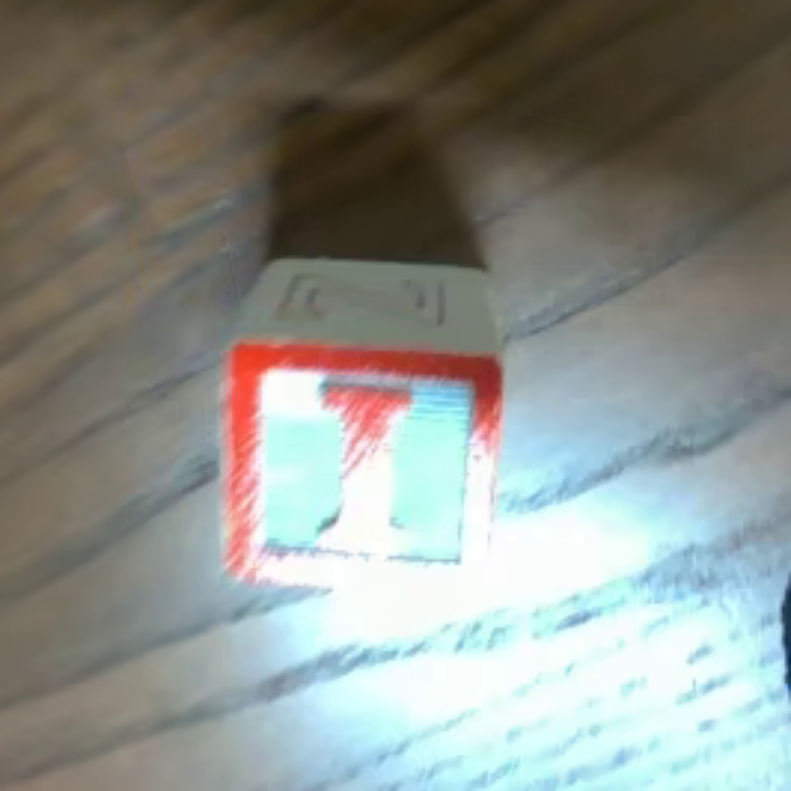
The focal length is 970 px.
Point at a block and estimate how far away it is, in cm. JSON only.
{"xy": [364, 352], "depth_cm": 10.0}
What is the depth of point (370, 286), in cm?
12.0
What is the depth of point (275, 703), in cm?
15.2
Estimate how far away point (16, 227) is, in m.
0.133
